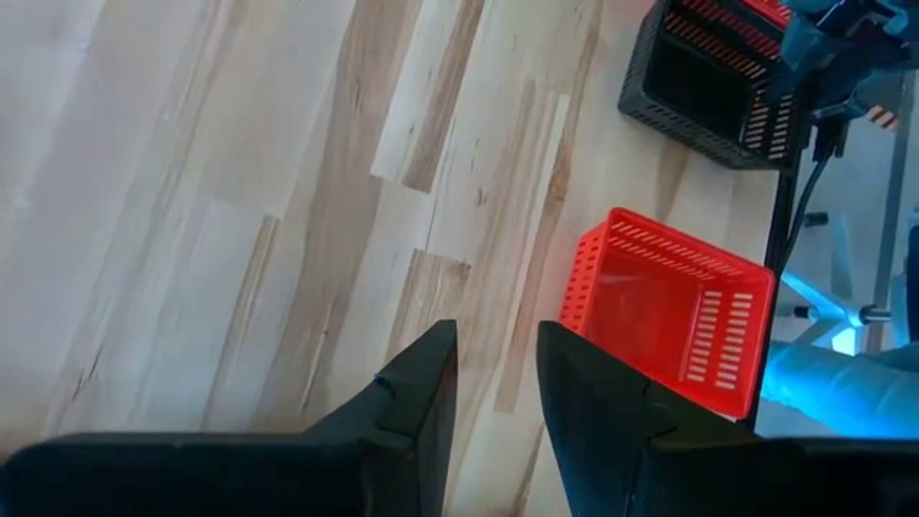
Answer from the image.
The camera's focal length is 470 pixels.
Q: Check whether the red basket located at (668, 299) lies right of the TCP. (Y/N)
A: Y
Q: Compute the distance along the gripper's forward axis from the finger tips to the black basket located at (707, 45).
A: ~14.0 inches
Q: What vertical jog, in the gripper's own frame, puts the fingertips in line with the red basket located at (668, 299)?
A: Down 4.2 inches
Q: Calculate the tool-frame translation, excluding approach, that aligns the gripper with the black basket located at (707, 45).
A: Right 8.1 inches, then up 3.8 inches
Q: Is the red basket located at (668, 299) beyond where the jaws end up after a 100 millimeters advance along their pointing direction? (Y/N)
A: Y
